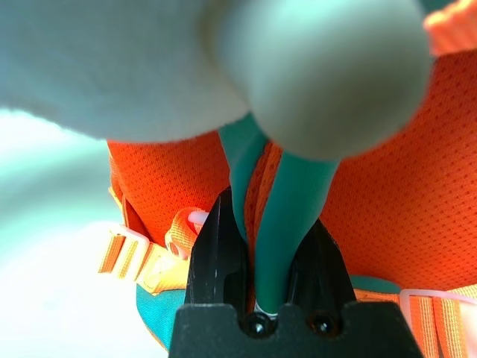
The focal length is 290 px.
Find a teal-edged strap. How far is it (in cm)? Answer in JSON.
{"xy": [302, 183], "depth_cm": 7.0}
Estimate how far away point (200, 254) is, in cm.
8.4
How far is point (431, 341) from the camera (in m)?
0.12
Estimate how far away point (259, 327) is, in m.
0.06
